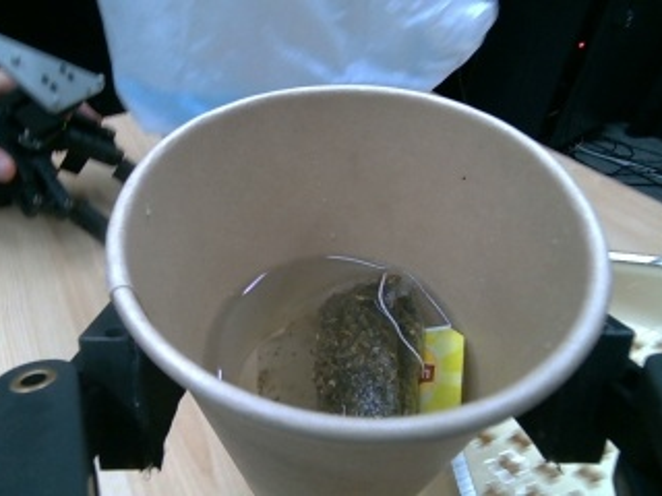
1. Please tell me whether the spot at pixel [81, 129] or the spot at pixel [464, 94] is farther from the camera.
the spot at pixel [464, 94]
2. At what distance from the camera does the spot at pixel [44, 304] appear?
0.31 m
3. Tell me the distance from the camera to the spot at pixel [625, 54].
1.66 m
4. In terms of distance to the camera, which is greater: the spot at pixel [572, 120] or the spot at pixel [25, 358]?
the spot at pixel [572, 120]
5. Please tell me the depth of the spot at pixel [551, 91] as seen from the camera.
1.61 m
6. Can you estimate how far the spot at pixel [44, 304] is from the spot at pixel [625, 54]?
1.97 m
